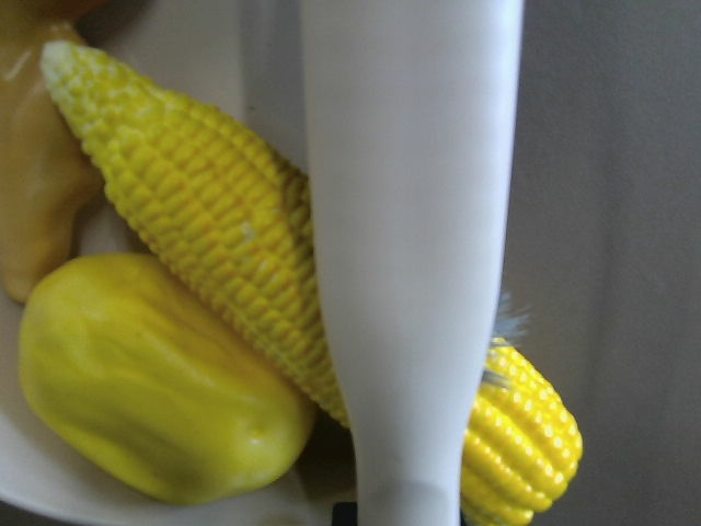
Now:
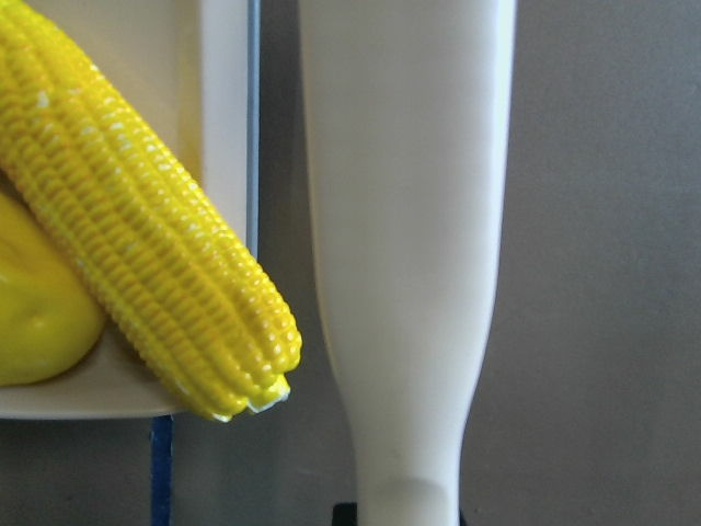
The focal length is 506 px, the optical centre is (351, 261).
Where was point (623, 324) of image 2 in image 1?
out of view
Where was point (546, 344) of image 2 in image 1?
out of view
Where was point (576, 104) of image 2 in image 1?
out of view
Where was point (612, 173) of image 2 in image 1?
out of view
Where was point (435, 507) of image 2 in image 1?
moved
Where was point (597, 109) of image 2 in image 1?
out of view
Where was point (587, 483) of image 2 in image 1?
out of view
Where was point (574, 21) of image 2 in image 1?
out of view
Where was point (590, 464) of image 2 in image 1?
out of view
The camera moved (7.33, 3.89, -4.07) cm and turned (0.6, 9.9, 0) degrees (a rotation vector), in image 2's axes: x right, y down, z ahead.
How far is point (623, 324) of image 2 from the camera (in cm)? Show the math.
Same point in image 1: out of view, so can't triangulate
Estimated depth ≈ 25.7 cm
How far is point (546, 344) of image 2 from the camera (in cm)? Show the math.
Same point in image 1: out of view, so can't triangulate
Estimated depth ≈ 25.6 cm
